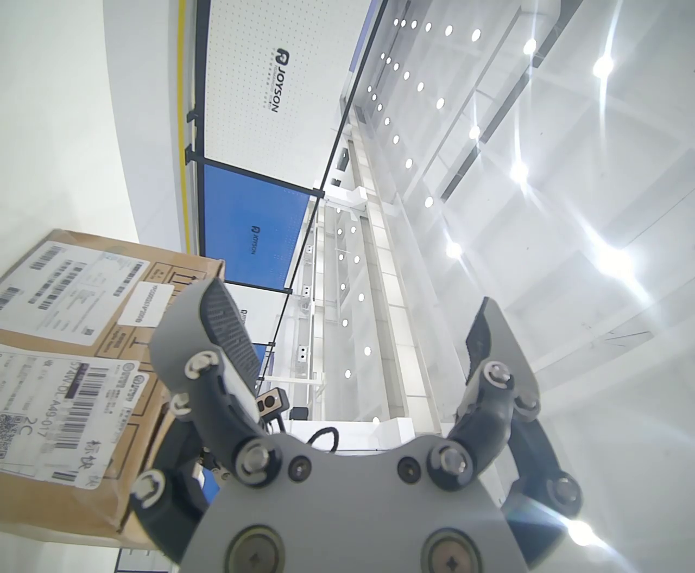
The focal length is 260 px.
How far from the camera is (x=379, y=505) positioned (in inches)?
2.04

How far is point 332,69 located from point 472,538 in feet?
7.631

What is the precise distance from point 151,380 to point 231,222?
2742 mm

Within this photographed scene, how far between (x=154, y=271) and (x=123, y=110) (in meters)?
1.575

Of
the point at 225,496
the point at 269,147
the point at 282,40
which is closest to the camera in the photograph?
the point at 225,496

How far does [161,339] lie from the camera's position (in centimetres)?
7.9

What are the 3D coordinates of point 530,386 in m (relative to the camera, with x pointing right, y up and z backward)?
(0.056, -0.032, -0.082)

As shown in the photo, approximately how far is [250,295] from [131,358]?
3401 mm

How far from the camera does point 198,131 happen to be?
1974 millimetres

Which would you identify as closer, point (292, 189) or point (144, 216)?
point (144, 216)

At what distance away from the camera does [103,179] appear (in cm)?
29.3

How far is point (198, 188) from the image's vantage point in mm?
2310

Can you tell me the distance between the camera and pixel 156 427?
167mm

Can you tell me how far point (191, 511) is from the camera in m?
0.063

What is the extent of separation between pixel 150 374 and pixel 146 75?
6.161ft

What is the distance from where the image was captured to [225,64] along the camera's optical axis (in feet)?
5.515

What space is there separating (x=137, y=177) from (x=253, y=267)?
64.28 inches

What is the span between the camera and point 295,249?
2913mm

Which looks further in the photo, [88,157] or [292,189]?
[292,189]

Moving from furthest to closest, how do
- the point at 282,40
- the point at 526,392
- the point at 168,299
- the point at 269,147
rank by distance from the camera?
the point at 269,147, the point at 282,40, the point at 168,299, the point at 526,392

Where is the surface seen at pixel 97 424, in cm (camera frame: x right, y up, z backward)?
(-16.4, -8.8, -15.2)

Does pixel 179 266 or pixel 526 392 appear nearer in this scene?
pixel 526 392

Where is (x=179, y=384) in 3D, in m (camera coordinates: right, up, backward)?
(-0.053, -0.030, -0.077)
